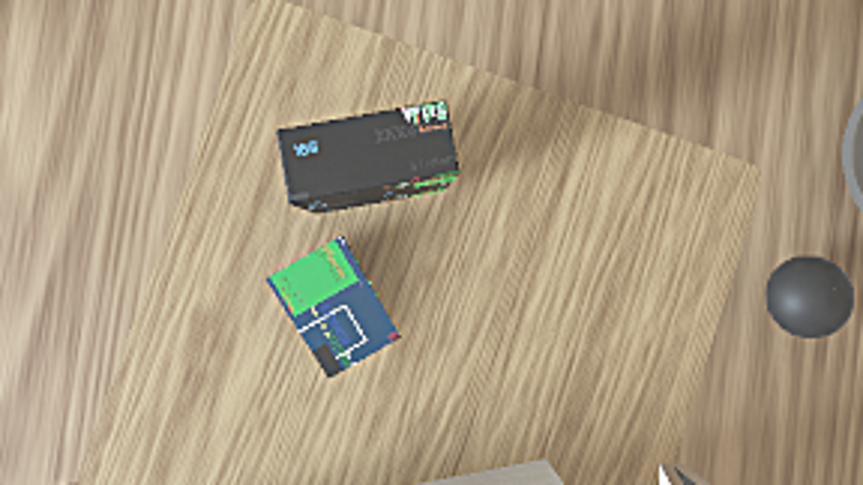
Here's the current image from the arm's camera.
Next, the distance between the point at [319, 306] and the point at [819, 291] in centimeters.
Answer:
23 cm
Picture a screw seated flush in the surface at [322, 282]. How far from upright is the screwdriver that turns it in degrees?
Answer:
20 deg
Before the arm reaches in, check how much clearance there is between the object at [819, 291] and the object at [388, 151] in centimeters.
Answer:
16 cm
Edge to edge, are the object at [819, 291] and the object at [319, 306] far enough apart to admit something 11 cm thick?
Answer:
Yes
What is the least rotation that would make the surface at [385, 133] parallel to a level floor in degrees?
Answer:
0 deg
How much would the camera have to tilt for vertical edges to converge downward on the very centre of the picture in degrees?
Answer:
2 deg
